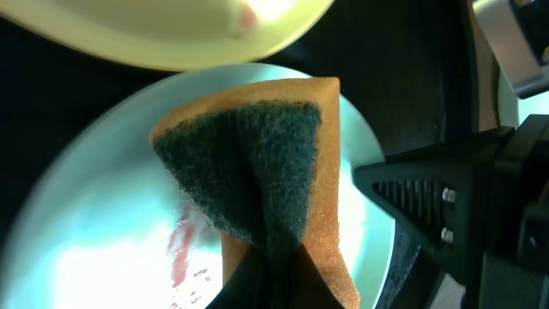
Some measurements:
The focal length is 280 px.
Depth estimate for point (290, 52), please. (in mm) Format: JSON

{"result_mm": 146}

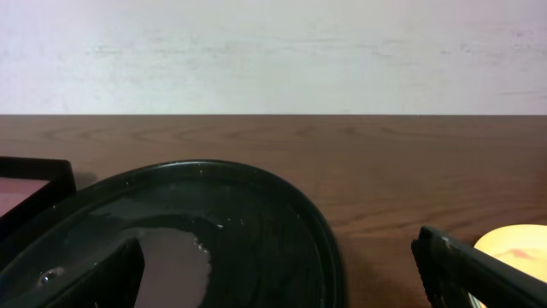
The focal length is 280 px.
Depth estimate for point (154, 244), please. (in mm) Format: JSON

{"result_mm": 306}

